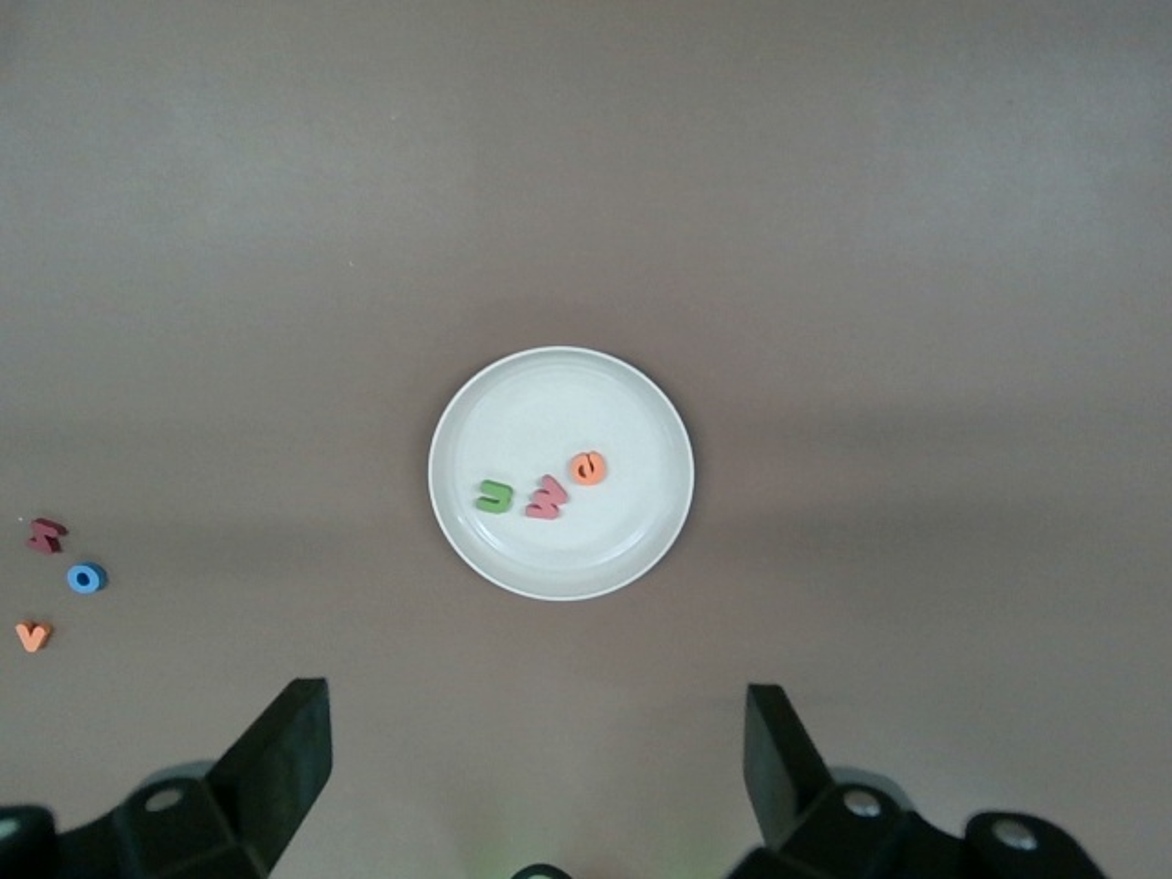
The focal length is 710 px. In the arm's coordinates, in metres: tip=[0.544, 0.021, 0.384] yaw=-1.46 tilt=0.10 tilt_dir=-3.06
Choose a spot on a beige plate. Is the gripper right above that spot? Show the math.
Beige plate: pixel (550, 394)
Where the gripper would land: (572, 412)
Gap right in the picture: about -0.017 m
Gap up in the picture: about 0.014 m
Picture right, in the arm's axes = (cos(yaw), sin(yaw)) = (cos(-1.46), sin(-1.46)) = (0.111, -0.994)
Picture up, in the arm's axes = (-sin(yaw), cos(yaw)) = (0.994, 0.111)
Move = gap right * picture right + gap up * picture up = -0.017 * (0.111, -0.994) + 0.014 * (0.994, 0.111) = (0.012, 0.018) m
Goal = tip + move = (0.544, 0.021) + (0.012, 0.018) = (0.556, 0.039) m
Distance to move = sqrt(0.012^2 + 0.018^2) = 0.022 m
Lined up (within 0.02 m)? 0.022 >= 0.02, so no
